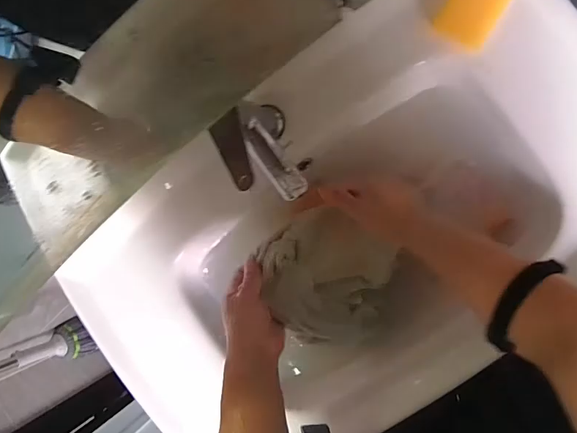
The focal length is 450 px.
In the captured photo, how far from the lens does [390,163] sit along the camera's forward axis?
580mm

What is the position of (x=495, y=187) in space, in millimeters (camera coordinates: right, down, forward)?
(264, -35, 532)

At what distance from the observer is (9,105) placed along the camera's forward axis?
422mm

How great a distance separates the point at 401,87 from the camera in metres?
0.541

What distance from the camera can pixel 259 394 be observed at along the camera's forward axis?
44.5 centimetres

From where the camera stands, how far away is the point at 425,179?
22.33 inches

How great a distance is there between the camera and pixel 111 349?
2.040 feet

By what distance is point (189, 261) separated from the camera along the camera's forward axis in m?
0.614

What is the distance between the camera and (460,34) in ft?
1.633

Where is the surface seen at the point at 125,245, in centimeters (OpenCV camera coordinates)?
(-23.0, 4.3, 60.4)

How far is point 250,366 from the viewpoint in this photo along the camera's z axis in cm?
45.6
